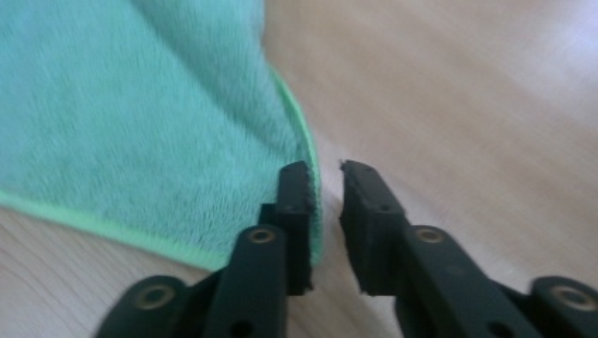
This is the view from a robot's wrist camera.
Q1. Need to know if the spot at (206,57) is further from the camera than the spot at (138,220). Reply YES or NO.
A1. YES

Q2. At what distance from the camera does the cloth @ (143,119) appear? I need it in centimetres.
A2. It's 13.1 cm away.

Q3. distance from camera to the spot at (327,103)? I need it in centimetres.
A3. Around 14.3 cm.

